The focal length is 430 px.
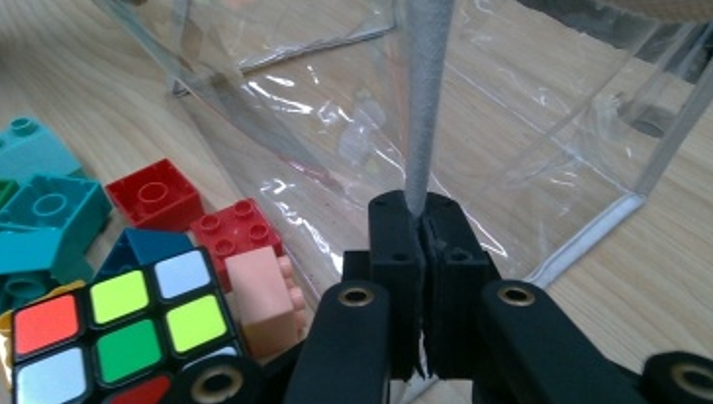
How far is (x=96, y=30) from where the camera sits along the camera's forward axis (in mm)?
345

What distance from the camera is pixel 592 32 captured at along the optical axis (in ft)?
1.323

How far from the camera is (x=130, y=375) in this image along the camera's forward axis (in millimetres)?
115

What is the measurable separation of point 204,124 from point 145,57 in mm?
97

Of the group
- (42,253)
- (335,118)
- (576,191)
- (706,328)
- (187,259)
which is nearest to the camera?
(187,259)

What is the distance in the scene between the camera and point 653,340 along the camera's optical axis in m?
0.193

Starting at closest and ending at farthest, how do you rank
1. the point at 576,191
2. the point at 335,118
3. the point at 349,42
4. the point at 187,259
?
1. the point at 187,259
2. the point at 576,191
3. the point at 335,118
4. the point at 349,42

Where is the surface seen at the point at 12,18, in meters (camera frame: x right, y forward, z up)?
(-0.272, 0.347, 0.146)

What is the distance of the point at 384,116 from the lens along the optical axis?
293 mm

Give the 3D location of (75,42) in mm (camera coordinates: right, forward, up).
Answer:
(-214, 332, 122)

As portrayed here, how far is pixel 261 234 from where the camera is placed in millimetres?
193

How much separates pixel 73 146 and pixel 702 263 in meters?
0.361

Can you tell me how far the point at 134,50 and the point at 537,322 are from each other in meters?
0.356

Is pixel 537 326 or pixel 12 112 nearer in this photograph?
pixel 537 326

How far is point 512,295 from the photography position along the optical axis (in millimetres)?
71

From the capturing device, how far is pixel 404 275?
76 mm

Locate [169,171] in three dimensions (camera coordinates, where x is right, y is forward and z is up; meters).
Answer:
(-0.094, 0.219, 0.015)

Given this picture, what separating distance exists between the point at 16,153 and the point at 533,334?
0.243m

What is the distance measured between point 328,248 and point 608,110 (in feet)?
0.812

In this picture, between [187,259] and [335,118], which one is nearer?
[187,259]

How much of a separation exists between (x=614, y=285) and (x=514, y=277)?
53 mm

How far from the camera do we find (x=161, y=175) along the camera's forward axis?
0.219 metres
